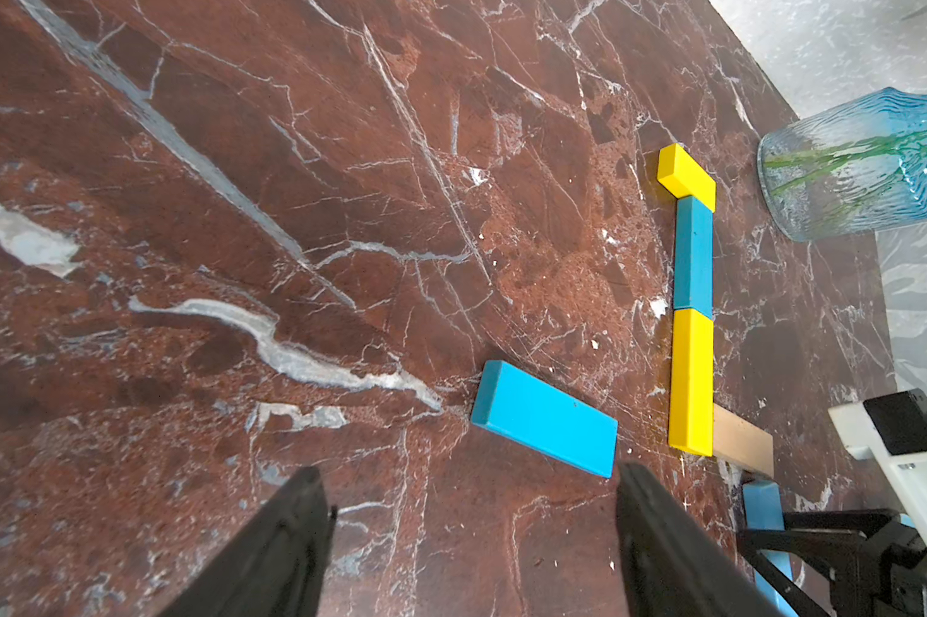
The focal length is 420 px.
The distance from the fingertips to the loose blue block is 0.12 m.
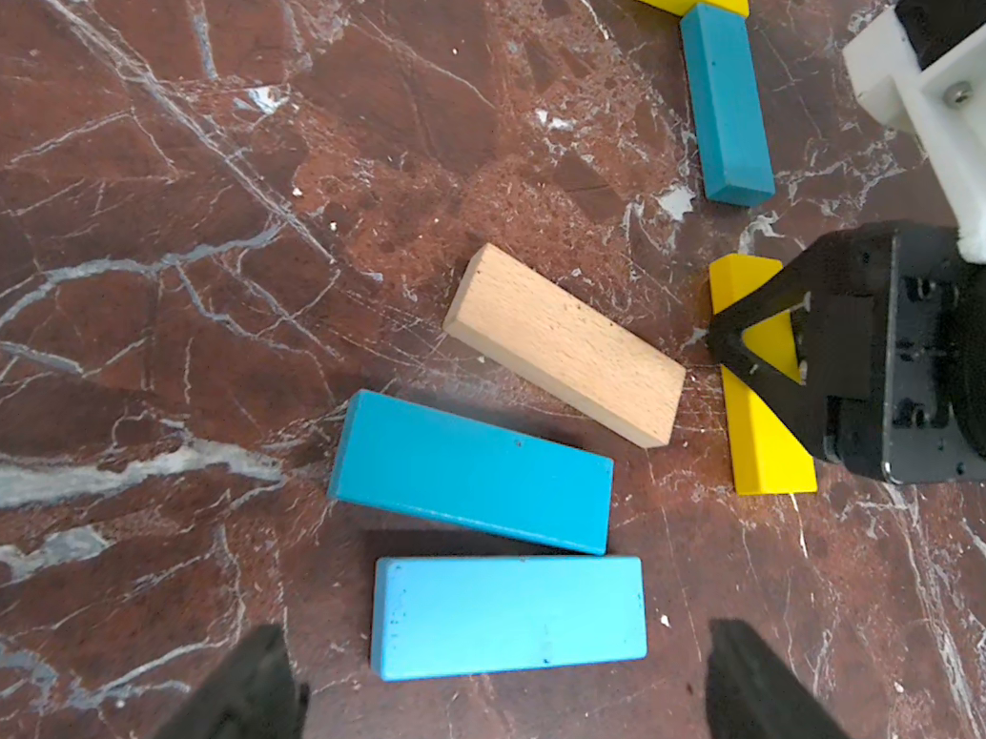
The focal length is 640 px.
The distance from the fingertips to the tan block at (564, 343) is 0.13 m.
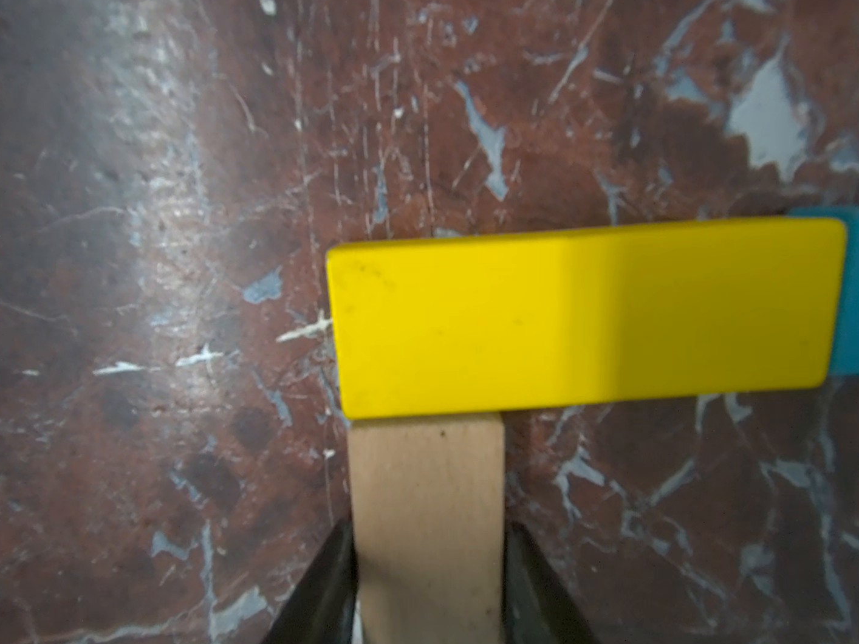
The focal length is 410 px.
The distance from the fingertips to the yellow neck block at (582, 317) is 0.06 m.
